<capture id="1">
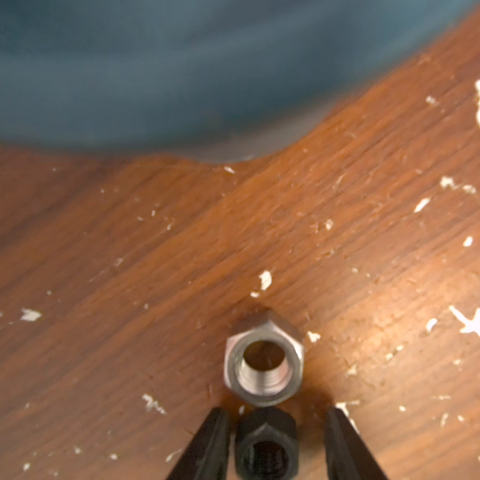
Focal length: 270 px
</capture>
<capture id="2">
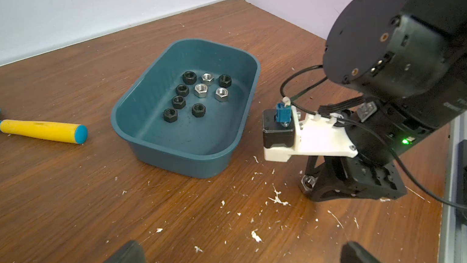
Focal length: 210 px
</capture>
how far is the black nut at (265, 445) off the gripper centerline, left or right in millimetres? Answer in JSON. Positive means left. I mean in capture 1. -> {"left_mm": 3}
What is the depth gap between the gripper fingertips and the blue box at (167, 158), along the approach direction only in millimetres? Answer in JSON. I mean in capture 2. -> {"value_mm": 140}
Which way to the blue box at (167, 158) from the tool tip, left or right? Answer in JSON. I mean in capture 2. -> {"value": "left"}
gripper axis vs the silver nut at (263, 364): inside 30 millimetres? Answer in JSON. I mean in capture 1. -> {"value": true}
